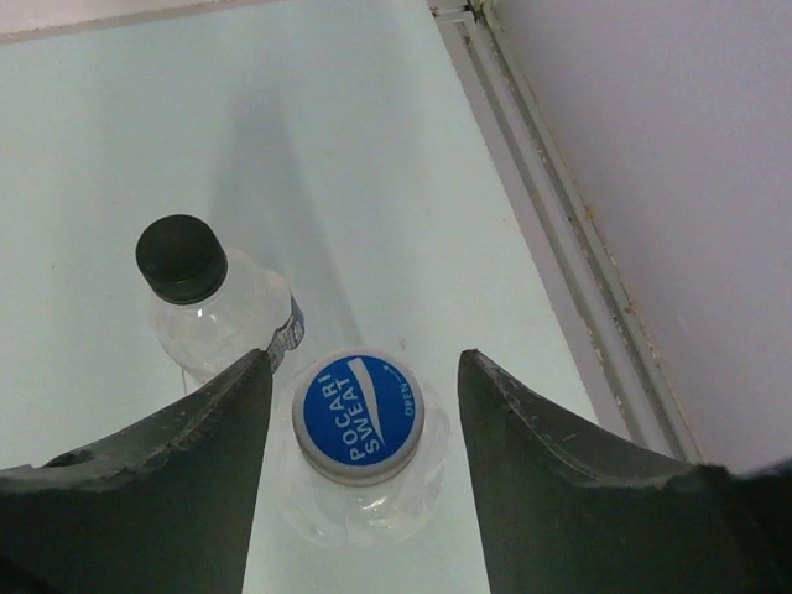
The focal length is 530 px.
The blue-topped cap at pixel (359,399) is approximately 0.028 meters in width.
